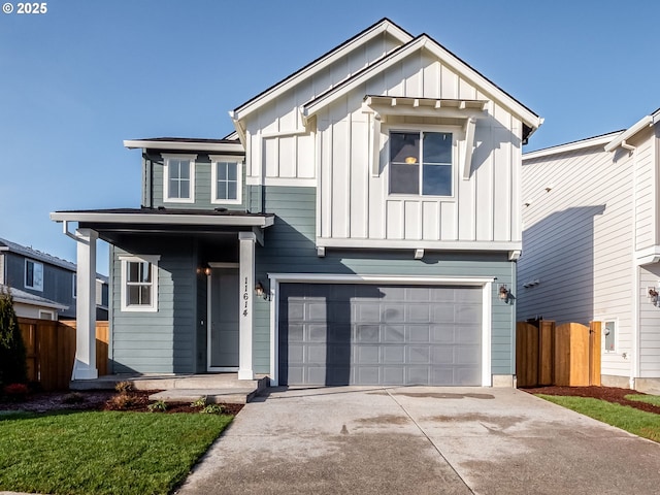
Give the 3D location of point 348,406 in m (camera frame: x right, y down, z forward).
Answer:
(0.29, 2.56, 7.89)

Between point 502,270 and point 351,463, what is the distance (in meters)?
6.60

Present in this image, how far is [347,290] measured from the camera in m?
10.3

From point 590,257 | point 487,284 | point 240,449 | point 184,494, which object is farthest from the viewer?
point 590,257

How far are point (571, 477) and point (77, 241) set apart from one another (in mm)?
8696

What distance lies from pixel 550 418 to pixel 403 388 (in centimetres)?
324

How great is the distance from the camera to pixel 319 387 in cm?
992

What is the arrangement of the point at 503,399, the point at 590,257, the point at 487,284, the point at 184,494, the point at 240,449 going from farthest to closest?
the point at 590,257
the point at 487,284
the point at 503,399
the point at 240,449
the point at 184,494

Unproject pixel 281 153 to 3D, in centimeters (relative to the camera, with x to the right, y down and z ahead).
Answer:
(-103, -199, 1033)

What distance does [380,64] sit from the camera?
1006 cm

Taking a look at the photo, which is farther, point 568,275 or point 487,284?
point 568,275

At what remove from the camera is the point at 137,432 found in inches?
224

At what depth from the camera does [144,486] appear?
4023 mm

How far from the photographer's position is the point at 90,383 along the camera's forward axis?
9000 millimetres

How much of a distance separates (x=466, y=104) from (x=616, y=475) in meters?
7.00

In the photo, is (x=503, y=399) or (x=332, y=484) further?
(x=503, y=399)

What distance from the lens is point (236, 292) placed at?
1122 centimetres

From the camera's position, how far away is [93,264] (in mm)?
9281

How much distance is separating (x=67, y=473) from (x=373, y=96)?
7869 millimetres

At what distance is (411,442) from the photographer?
5723 millimetres

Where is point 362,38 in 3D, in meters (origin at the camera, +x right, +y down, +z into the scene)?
(0.75, -4.79, 11.27)

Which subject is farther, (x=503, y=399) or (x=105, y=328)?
(x=105, y=328)

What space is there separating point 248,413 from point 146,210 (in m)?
4.57
